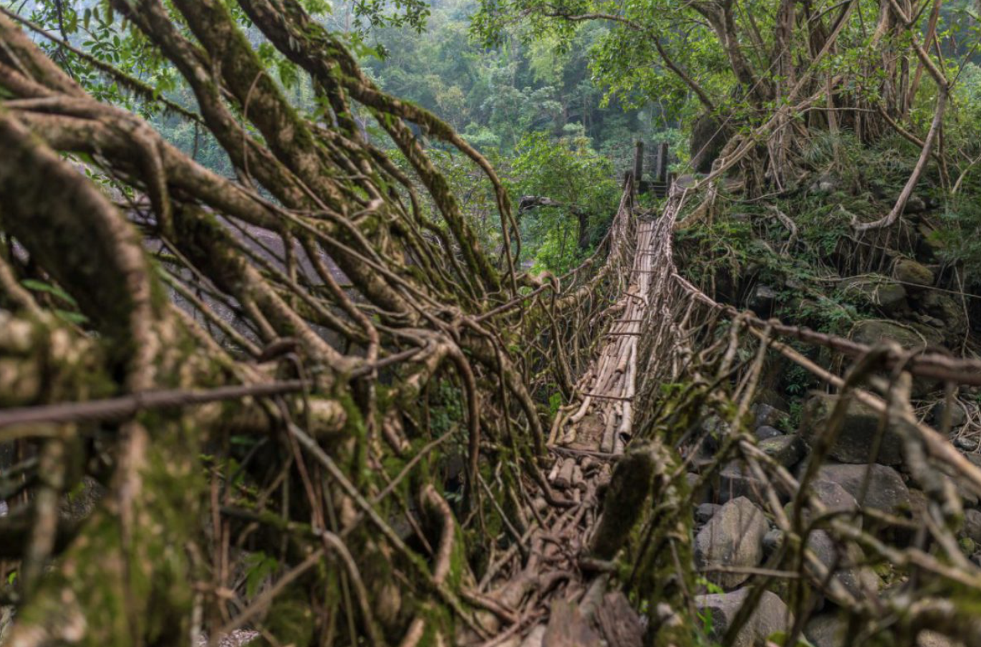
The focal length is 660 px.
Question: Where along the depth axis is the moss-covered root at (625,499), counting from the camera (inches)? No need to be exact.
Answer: 136

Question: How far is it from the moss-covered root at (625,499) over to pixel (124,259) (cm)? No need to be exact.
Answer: 254

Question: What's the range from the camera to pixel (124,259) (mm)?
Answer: 2231

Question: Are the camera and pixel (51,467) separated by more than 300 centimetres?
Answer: nope

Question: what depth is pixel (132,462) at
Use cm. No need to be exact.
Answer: 202

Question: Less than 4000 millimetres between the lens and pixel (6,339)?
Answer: yep

